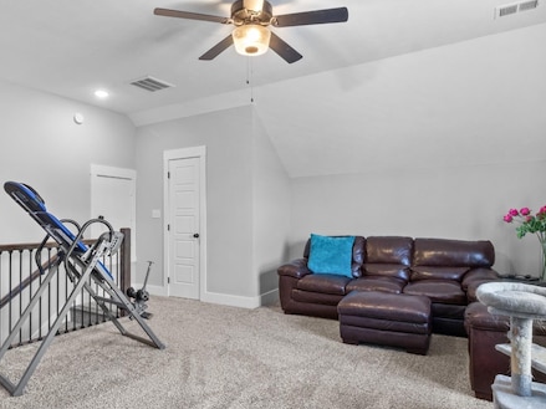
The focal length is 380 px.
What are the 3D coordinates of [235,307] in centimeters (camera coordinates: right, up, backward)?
(-50, -138, -495)

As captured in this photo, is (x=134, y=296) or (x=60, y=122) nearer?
(x=134, y=296)

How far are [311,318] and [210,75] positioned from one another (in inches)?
122

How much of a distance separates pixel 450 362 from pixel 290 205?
3452mm

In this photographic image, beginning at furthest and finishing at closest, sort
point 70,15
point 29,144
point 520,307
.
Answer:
point 29,144
point 70,15
point 520,307

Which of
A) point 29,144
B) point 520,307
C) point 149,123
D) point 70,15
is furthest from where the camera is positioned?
point 149,123

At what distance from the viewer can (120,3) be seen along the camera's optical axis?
9.60 ft

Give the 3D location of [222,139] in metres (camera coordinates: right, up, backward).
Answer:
(-0.72, 0.90, -5.30)

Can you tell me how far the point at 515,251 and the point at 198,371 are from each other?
4037mm

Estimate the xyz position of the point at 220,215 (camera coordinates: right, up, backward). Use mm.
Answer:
(-740, -164, -5259)

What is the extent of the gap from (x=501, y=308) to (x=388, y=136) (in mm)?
3417

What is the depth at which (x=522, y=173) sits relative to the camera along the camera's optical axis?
15.4ft

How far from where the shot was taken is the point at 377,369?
115 inches

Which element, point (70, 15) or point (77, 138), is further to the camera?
point (77, 138)

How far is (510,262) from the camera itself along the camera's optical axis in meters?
4.70

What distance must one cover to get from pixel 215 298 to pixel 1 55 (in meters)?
3.72

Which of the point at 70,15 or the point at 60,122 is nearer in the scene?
the point at 70,15

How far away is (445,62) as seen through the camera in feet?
13.0

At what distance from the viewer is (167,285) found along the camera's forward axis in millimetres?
5646

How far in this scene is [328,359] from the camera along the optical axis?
10.2 ft

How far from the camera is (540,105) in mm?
4106

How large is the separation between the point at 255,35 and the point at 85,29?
1669 millimetres

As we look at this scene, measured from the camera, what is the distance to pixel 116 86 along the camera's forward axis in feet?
15.4
